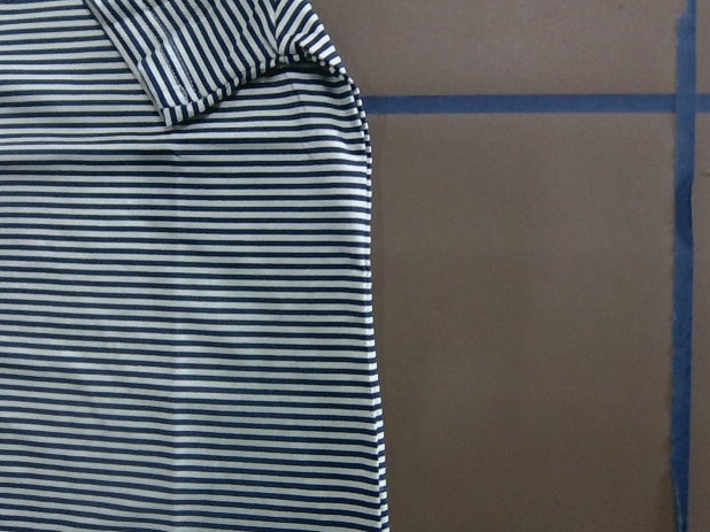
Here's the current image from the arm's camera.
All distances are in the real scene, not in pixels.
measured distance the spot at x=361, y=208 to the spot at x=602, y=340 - 145 millimetres
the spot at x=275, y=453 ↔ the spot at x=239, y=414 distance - 29 millimetres
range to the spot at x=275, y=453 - 290 millimetres
